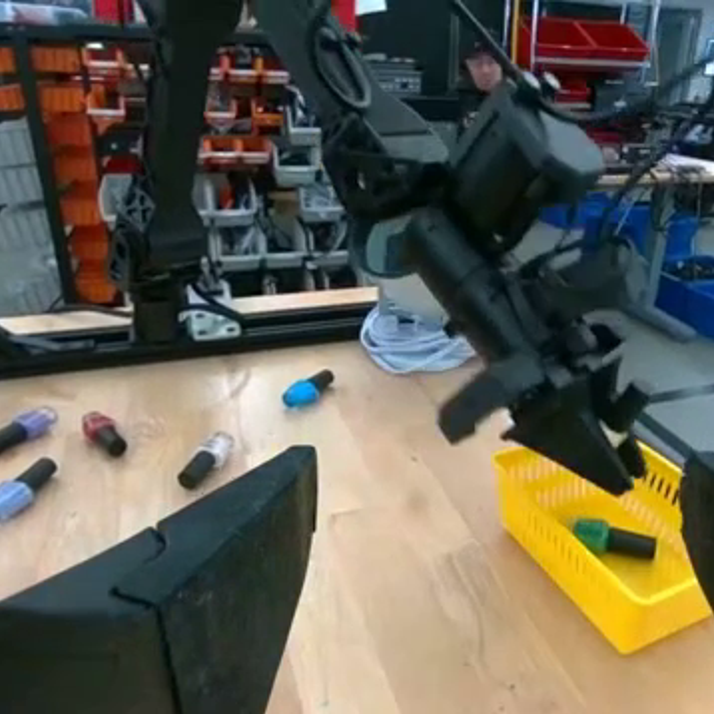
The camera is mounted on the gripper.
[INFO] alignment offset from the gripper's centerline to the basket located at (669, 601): 11.7 cm to the right and 18.5 cm down
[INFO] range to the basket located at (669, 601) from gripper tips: 28.5 cm
